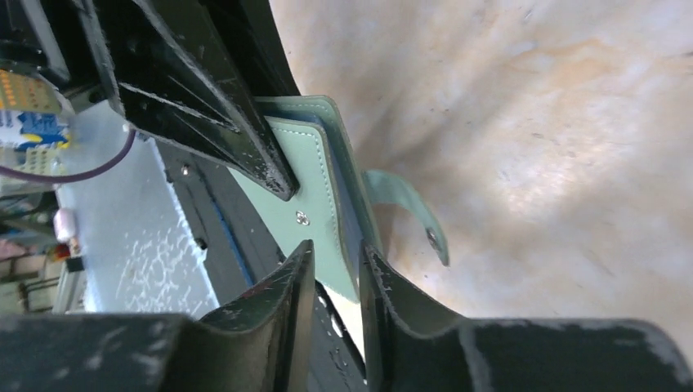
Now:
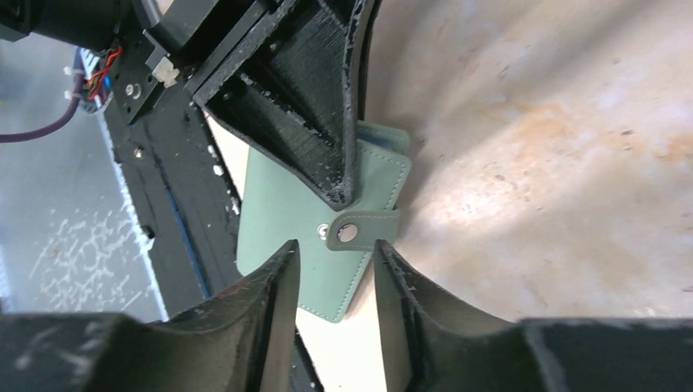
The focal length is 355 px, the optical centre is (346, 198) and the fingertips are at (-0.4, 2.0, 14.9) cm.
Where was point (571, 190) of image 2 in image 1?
[627, 136]
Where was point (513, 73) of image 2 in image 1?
[538, 14]
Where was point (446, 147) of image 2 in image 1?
[472, 113]
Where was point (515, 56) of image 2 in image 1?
out of view
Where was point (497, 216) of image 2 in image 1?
[539, 179]
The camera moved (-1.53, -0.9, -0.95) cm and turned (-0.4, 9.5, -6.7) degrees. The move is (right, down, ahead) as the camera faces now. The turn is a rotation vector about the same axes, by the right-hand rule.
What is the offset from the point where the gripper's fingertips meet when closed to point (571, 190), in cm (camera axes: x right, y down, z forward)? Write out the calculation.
Same point in image 1: (627, 136)
Lens distortion: small
Corrected for the turn = (627, 136) rotated by (0.4, -9.5, 6.7) degrees = (547, 167)
Disparity in x = 547 - 571 = -24 px
Pixels from centre = 547 - 346 = 201 px
Depth = (focal length * move right - pixels from centre * move ahead) / disparity = (355 * (-1.53) - 201 * (-0.95)) / (-24) = (-543.15 - (-190.95)) / (-24) = -352.2 / (-24) = 14.7 cm
Right of the camera = (x - centre x) * depth / focal length = (571 - 346) * 14.7 / 355 = 9.3 cm
Down from the camera = (y - centre y) * depth / focal length = (190 - 198) * 14.7 / 355 = -0.3 cm
From the fingertips = (right, down, depth) - fingertips = (9.3, -0.3, 14.7) - (-0.4, 2.0, 14.9) = (9.7, -2.3, -0.2) cm
Would the fingertips close on that exact spot? no
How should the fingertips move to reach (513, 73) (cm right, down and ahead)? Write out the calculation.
Same point in image 1: (538, 14)
Lens distortion: small
Corrected for the turn = (538, 14) rotated by (0.4, -9.5, 6.7) degrees = (486, 43)
Disparity in y = 43 - 73 = -30 px
Pixels from centre = 43 - 198 = -155 px
Depth = (focal length * move down - pixels from centre * move ahead) / disparity = (355 * (-0.9) - (-155) * (-0.95)) / (-30) = (-319.5 - 147.25) / (-30) = -466.75 / (-30) = 15.6 cm
Right of the camera = (x - centre x) * depth / focal length = (513 - 346) * 15.6 / 355 = 7.3 cm
Down from the camera = (y - centre y) * depth / focal length = (73 - 198) * 15.6 / 355 = -5.5 cm
From the fingertips = (right, down, depth) - fingertips = (7.3, -5.5, 15.6) - (-0.4, 2.0, 14.9) = (7.7, -7.5, 0.7) cm
Would the fingertips close on that exact spot? no
